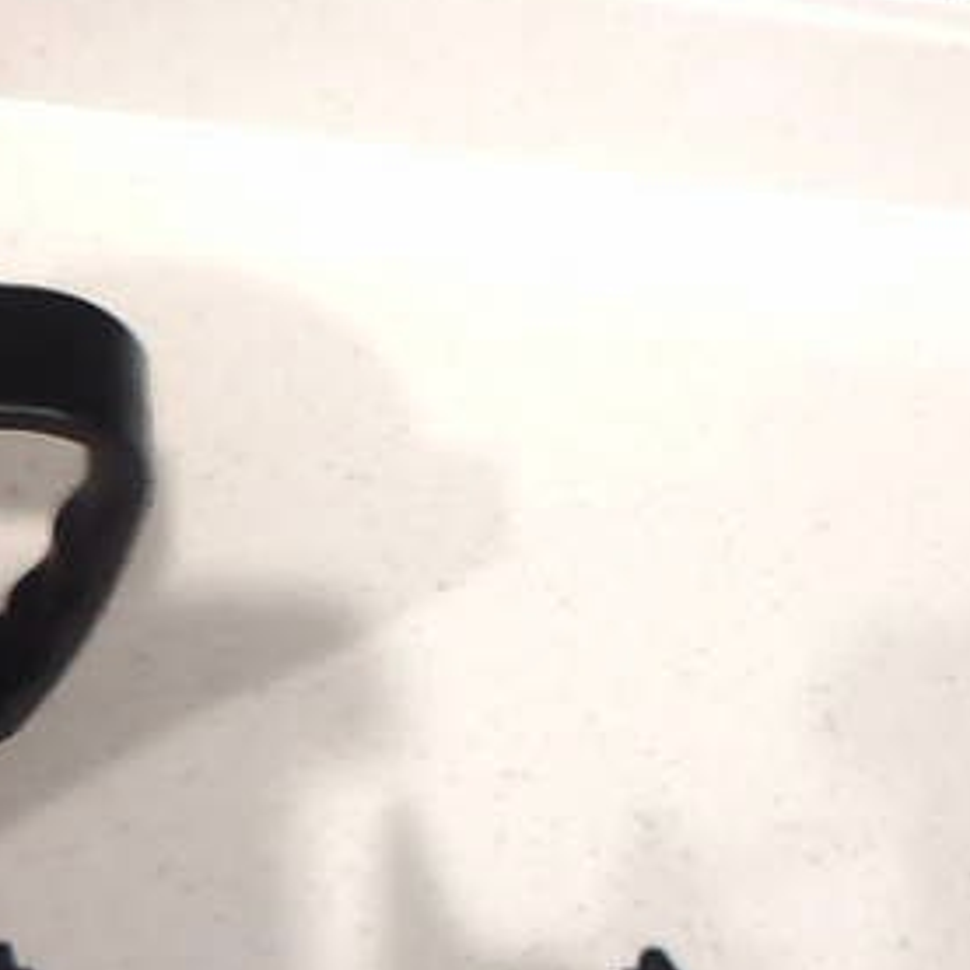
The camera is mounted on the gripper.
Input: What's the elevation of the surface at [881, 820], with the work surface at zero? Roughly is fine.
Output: approx. 0 cm
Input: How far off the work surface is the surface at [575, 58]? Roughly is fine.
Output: approx. 3 cm
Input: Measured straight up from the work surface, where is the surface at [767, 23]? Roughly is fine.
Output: approx. 5 cm
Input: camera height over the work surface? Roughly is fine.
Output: approx. 23 cm
